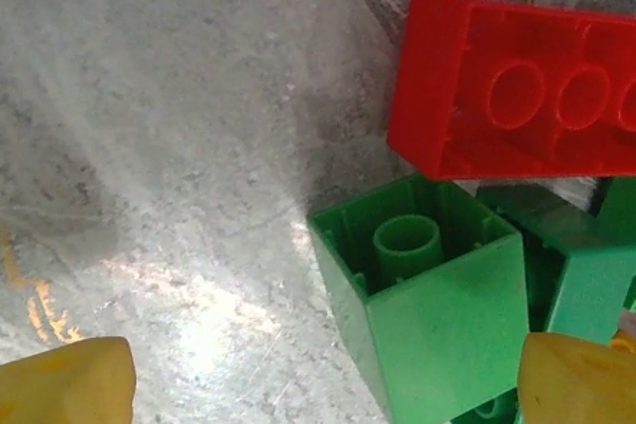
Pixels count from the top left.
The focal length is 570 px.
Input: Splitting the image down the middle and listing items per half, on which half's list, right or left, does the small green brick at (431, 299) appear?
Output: right
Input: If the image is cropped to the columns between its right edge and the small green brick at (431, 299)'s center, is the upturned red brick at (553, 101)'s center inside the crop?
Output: yes
